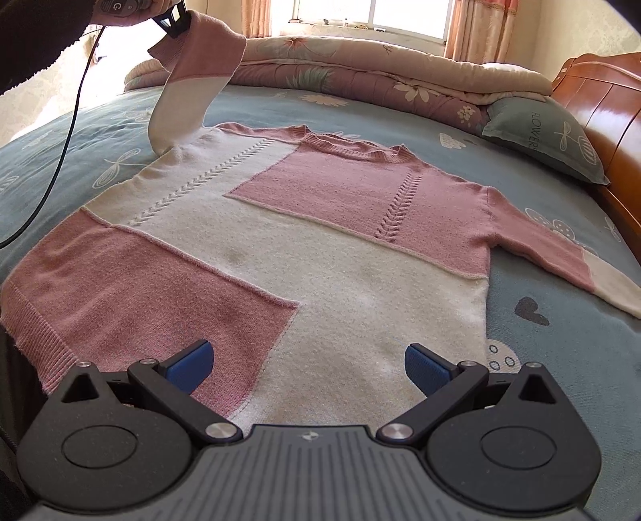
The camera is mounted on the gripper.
Find the depth of the sweater at (x=320, y=256). In cm, please.
25.0 cm.
What distance separates the sweater at (x=320, y=256) from the sleeve at (x=196, y=76), in cm?
35.5 cm.
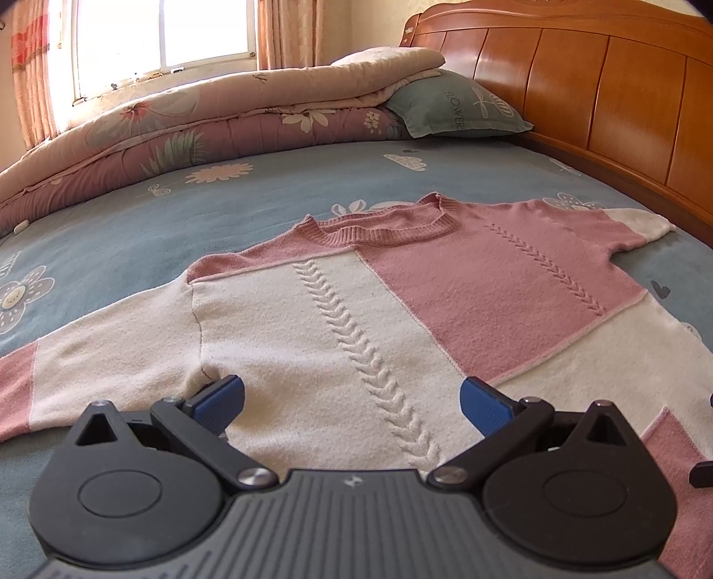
Find the depth of the point at (x=318, y=455). In cm, please.
16.5 cm.
What distance separates the pillow at (x=455, y=107) from the sweater at (x=357, y=321), in cm?
78.1 cm.
